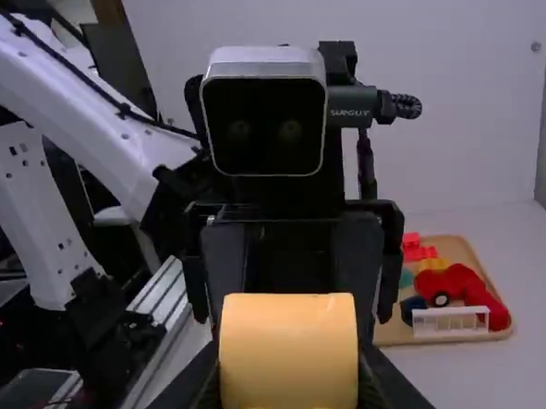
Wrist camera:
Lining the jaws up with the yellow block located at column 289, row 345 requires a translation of 0.001 meters to the left and 0.013 meters up.
